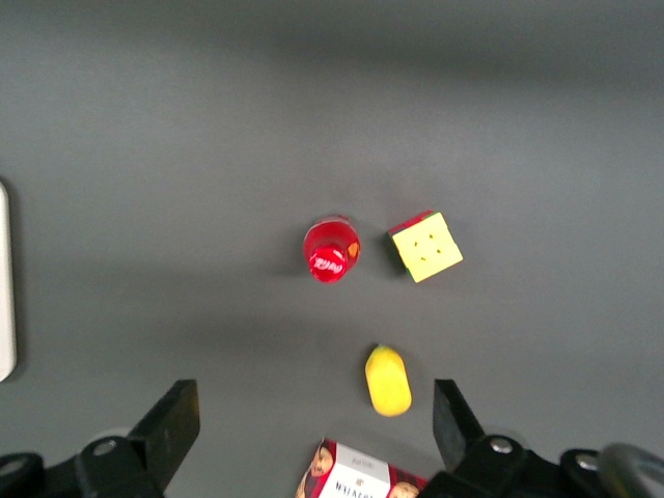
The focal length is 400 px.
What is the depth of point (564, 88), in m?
0.443
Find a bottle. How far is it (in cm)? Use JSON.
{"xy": [330, 246], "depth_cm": 30.0}
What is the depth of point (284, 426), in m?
0.509
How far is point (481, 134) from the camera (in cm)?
45.2
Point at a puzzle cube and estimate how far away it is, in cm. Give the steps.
Position in the image: (422, 239)
Endpoints: (412, 219), (438, 271)
Size in the image = √((438 − 412)² + (271 − 219)²) = 58 px
Actual size ≈ 6.1 cm
Distance from the camera = focal length × actual size ÷ size in the image = 400 × 6.1 ÷ 58 = 42.1 cm
